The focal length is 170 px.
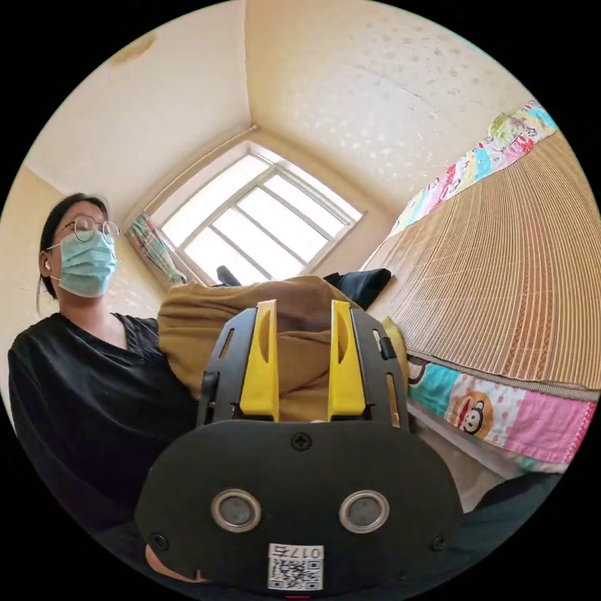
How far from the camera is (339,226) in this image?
200.7 centimetres

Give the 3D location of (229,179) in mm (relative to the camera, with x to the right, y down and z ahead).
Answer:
(-1059, -1900, 2091)

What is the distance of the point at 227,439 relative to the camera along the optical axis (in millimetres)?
42

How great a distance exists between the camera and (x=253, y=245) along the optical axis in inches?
80.53

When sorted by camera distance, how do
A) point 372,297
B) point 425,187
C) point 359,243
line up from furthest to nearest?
point 359,243 > point 425,187 > point 372,297

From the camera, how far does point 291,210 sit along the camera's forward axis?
2.037 meters

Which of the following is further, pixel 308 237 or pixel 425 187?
pixel 308 237

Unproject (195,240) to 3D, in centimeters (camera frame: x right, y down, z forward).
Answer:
(-144.3, -89.7, 204.8)

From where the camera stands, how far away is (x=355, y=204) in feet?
6.057

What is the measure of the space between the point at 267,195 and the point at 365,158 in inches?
52.93

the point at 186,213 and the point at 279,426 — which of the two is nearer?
the point at 279,426

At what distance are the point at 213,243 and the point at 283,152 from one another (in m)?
1.615

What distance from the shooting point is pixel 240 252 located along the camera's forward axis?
203.3 cm

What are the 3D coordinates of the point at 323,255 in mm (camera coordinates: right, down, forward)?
(269, -580, 1922)

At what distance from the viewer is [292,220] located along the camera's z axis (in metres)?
2.040

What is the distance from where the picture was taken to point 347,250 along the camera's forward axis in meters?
1.866

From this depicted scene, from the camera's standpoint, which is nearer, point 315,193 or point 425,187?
point 425,187

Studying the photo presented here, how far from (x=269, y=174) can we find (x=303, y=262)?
146.9 cm

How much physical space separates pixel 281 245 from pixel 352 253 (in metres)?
0.846

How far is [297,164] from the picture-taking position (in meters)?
1.862

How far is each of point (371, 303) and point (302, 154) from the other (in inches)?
93.58

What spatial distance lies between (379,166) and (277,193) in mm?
1336

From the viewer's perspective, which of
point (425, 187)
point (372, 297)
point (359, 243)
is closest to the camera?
point (372, 297)
